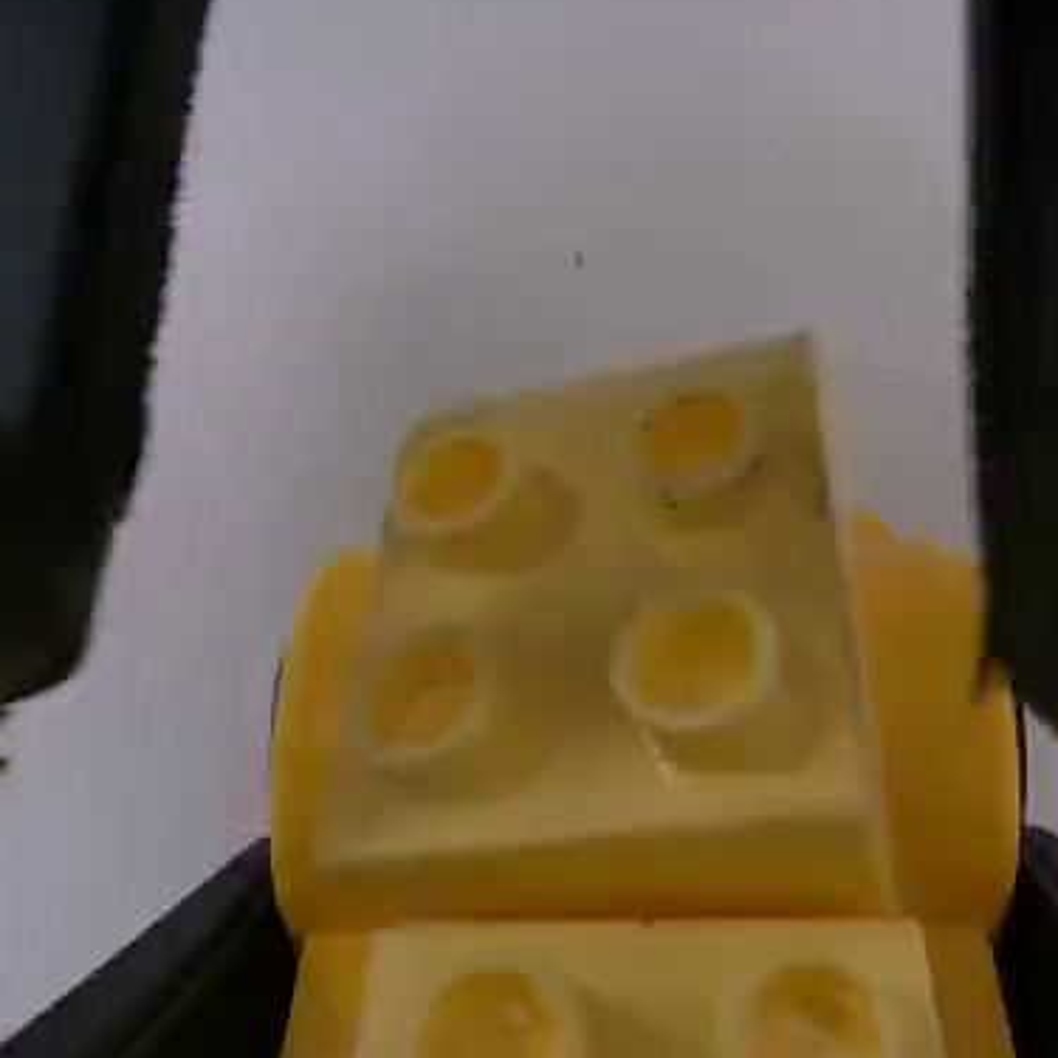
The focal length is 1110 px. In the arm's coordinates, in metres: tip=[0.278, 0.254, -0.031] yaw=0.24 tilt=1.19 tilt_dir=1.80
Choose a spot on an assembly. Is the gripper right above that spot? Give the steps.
Assembly: at (605, 650)
Spot straight below the gripper: (665, 895)
Gap right in the picture ≈ -0.004 m
Gap up in the picture ≈ 0.002 m
Picture right, in the arm's axes = (cos(yaw), sin(yaw)) = (cos(0.24), sin(0.24)) = (0.971, 0.238)
Picture up, in the arm's axes = (-sin(yaw), cos(yaw)) = (-0.238, 0.971)
Move = gap right × picture right + gap up × picture up = -0.004 × (0.971, 0.238) + 0.002 × (-0.238, 0.971) = (-0.004, 0.001) m
Goal = tip + move = (0.278, 0.254) + (-0.004, 0.001) = (0.274, 0.255) m
Length of the move = √((-0.004)² + 0.001²) = 0.004 m
Lined up (within 0.02 m)? 0.004 < 0.02, so yes
